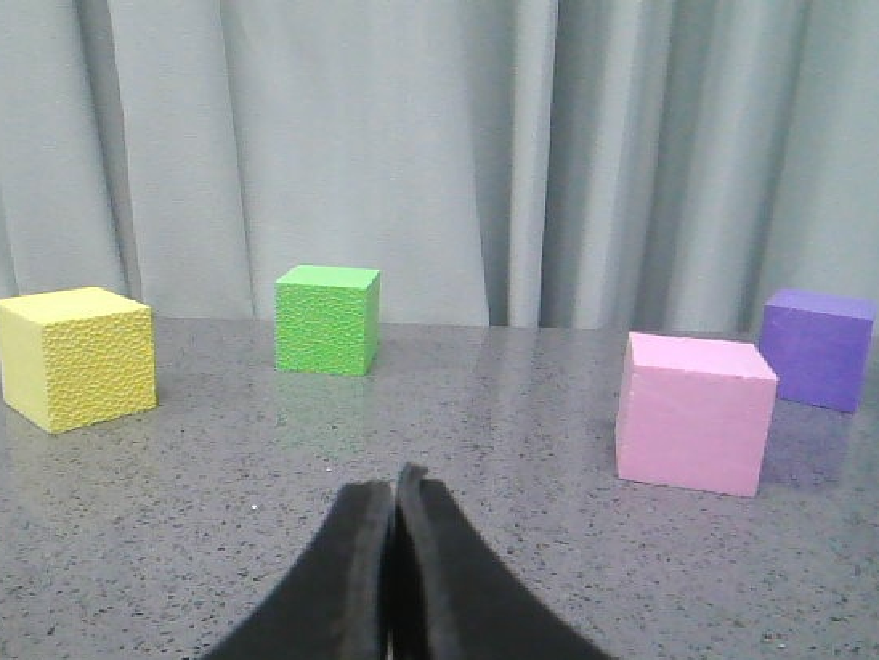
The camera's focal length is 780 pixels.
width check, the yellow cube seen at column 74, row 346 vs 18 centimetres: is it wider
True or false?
False.
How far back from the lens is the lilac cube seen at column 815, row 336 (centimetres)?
49.0
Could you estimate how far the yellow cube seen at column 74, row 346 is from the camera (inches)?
16.1
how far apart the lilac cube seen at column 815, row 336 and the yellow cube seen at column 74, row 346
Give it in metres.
0.434
